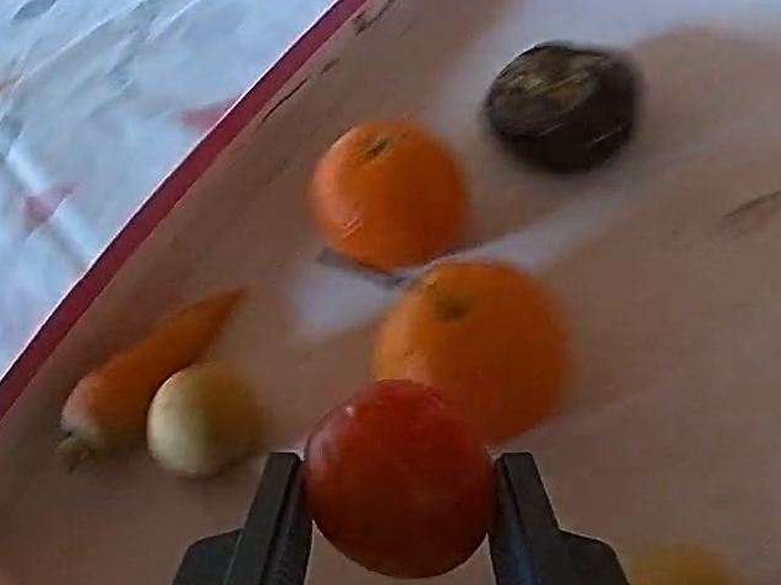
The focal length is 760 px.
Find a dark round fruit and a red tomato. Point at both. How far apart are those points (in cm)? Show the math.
Dark round fruit: pixel (562, 108), depth ≈ 20.0 cm
Red tomato: pixel (397, 477), depth ≈ 10.2 cm
Gap across the image ≈ 8.5 cm
Depth gap = 20.0 - 10.2 = 9.8 cm
Straight-line distance = √(gap across the image² + depth gap²) = √(8.5² + 9.8²) = 13.0 cm
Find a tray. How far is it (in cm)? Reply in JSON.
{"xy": [734, 275], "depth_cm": 18.2}
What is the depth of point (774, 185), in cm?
19.5
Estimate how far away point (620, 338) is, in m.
0.181
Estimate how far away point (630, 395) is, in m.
0.171
